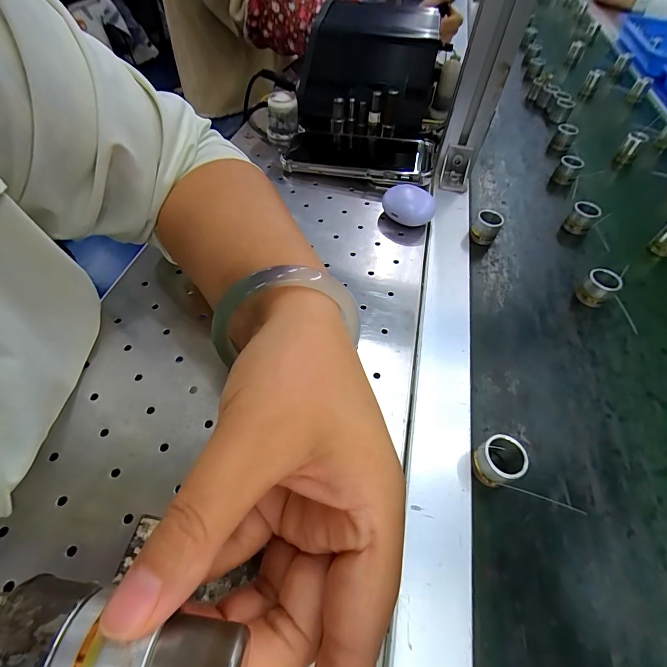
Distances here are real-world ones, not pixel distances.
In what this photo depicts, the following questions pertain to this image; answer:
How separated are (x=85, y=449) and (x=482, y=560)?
0.238 metres

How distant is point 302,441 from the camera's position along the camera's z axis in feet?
0.377

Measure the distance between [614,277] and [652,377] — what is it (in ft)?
0.280

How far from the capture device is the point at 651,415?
0.826 ft

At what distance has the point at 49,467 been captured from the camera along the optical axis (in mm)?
206

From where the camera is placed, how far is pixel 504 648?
0.172 meters

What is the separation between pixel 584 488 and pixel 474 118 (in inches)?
13.40

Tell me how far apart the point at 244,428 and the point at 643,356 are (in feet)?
1.062

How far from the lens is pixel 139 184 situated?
21.7cm

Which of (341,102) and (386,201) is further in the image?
(341,102)

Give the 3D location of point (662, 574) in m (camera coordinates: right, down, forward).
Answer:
(0.180, 0.132, 0.193)

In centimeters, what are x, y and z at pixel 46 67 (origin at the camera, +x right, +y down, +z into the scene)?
(-13.0, -12.0, 16.0)

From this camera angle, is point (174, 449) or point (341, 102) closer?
point (174, 449)

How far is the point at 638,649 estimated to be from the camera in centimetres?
17.5

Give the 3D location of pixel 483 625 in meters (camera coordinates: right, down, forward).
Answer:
(0.074, 0.145, 0.176)

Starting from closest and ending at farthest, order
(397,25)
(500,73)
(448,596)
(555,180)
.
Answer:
(448,596) < (500,73) < (397,25) < (555,180)

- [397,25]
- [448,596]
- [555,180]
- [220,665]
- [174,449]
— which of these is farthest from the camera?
[555,180]

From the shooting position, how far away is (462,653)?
0.540 feet

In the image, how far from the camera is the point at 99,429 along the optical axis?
0.723 ft

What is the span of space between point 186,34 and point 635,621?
107.3cm

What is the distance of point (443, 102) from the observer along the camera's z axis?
1.458ft

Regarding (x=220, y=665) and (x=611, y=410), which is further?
(x=611, y=410)

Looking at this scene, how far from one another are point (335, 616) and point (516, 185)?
1.457ft
